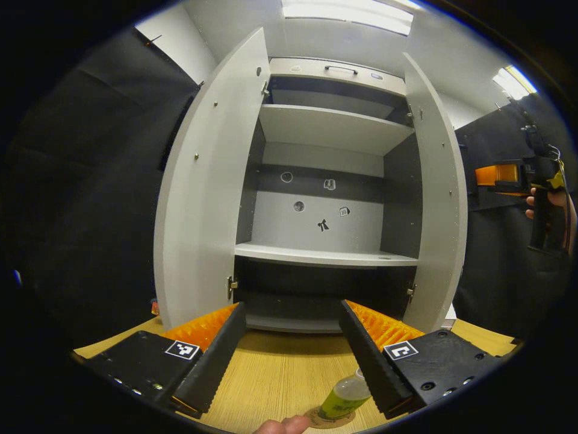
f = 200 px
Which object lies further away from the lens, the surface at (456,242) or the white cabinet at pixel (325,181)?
The white cabinet at pixel (325,181)

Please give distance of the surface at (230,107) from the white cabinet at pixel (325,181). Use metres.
0.467 m

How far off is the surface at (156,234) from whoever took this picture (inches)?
5.6 in

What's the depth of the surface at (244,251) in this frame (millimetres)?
381 mm

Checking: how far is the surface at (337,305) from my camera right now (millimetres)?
524 mm

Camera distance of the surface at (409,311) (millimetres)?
355 mm

